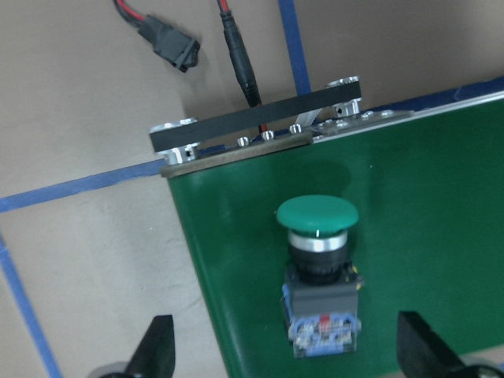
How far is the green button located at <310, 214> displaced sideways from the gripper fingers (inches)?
0.6 in right.
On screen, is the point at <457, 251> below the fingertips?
No.
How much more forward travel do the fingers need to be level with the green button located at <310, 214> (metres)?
0.027 m.
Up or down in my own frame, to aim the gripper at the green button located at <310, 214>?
Up.
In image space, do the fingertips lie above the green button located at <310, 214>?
No.
